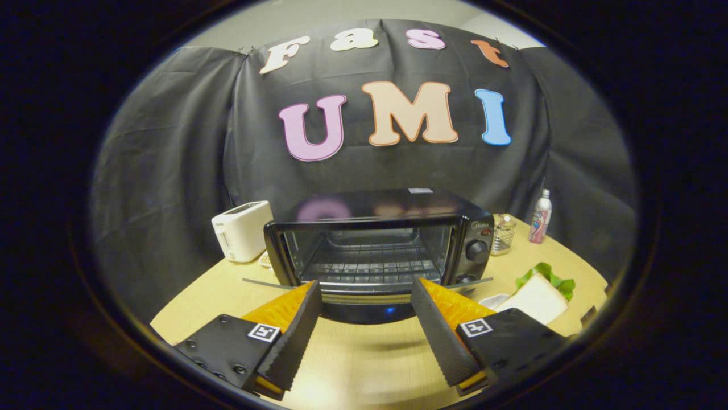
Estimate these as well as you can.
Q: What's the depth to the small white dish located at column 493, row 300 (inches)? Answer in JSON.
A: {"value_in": 8.9}
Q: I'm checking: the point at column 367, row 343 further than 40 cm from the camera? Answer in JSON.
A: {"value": false}
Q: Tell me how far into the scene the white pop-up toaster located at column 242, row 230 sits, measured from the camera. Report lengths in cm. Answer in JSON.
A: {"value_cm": 42.5}
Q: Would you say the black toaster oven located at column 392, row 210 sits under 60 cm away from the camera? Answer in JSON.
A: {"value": true}
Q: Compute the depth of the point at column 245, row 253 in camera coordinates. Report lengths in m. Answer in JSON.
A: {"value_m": 0.432}
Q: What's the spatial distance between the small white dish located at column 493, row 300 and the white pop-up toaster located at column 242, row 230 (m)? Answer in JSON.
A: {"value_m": 0.602}
